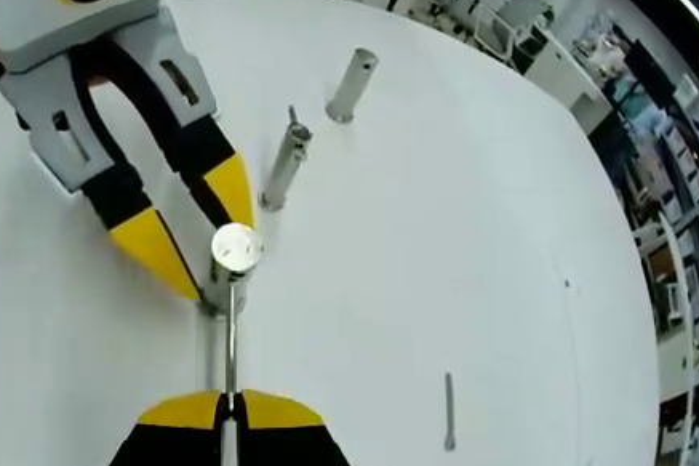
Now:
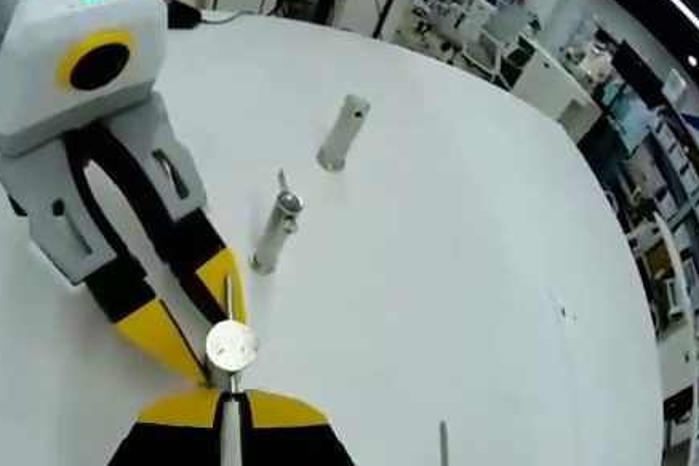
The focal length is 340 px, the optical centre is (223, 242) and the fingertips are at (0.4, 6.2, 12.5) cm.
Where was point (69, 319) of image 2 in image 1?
[72, 250]
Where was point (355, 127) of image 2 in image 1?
[364, 78]
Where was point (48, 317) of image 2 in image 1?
[51, 249]
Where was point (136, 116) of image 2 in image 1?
[143, 28]
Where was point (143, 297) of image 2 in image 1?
[140, 204]
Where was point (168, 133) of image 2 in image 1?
[177, 44]
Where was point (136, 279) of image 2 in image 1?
[134, 188]
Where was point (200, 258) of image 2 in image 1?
[208, 163]
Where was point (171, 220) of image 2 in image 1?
[180, 125]
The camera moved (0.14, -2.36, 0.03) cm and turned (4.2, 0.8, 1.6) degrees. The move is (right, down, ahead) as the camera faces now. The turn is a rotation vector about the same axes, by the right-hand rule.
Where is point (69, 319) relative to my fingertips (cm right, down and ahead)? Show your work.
Match in image 1: (72, 250)
Lens distortion: too large to triangulate
Depth ≈ 17.9 cm
Right of the camera ≈ -8.9 cm
Down from the camera ≈ 4.4 cm
Offset = (right, down, depth) - fingertips = (-8.9, 4.4, 17.9) - (0.4, 6.2, 12.5) = (-9.3, -1.8, 5.4) cm
Would closing now pinch that exact spot? no
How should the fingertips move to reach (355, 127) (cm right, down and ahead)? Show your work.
Match in image 1: (364, 78)
Lens distortion: too large to triangulate
Depth ≈ 22.7 cm
Right of the camera ≈ 9.7 cm
Down from the camera ≈ -8.5 cm
Offset = (right, down, depth) - fingertips = (9.7, -8.5, 22.7) - (0.4, 6.2, 12.5) = (9.3, -14.7, 10.2) cm
Would closing now pinch that exact spot? no
